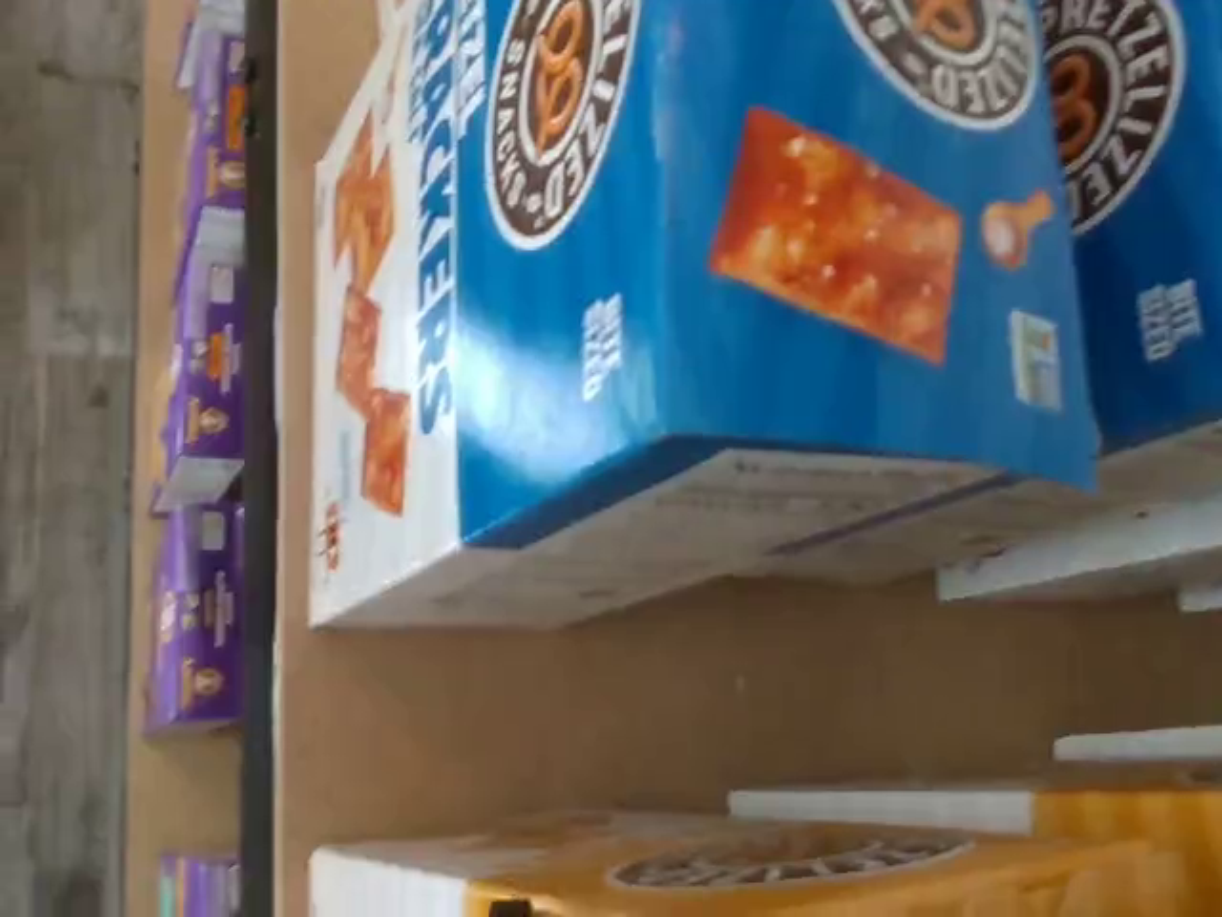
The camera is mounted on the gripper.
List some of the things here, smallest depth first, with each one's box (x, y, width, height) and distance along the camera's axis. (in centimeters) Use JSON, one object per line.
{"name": "blue cracker box", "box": [313, 0, 781, 627], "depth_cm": 15.4}
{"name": "yellow cracker box", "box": [729, 764, 493, 153], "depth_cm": 21.5}
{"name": "blue cracker box", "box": [762, 0, 460, 581], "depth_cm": 22.6}
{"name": "purple box", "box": [145, 504, 99, 230], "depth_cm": 72.6}
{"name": "purple box", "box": [153, 252, 93, 262], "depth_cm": 76.3}
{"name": "purple box", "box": [176, 29, 72, 265], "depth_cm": 80.8}

